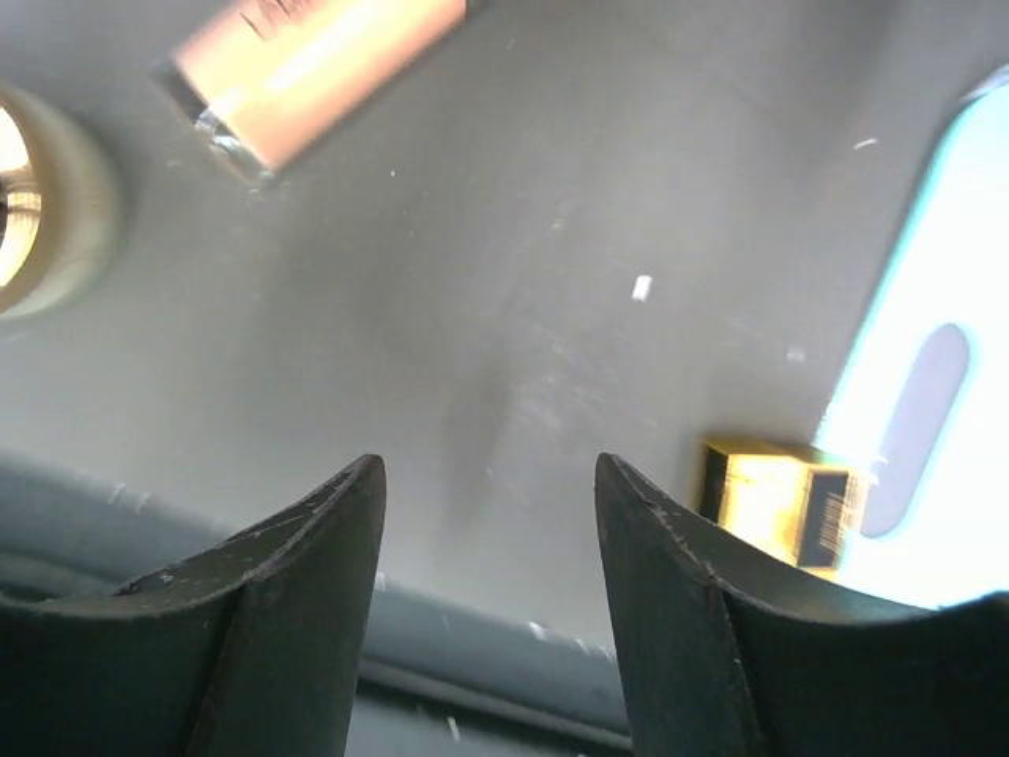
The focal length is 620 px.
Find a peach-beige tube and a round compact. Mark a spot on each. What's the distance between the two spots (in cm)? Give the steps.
Peach-beige tube: at (275, 70), depth: about 14.6 cm
Round compact: at (57, 185), depth: about 12.9 cm
Offset across the image: about 5.2 cm
Depth offset = 14.6 - 12.9 = 1.7 cm
Distance = sqrt(offset across the image^2 + depth offset^2) = sqrt(5.2^2 + 1.7^2) = 5.5 cm
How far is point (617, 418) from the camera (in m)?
0.20
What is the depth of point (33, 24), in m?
0.15
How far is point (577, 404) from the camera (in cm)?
19.8
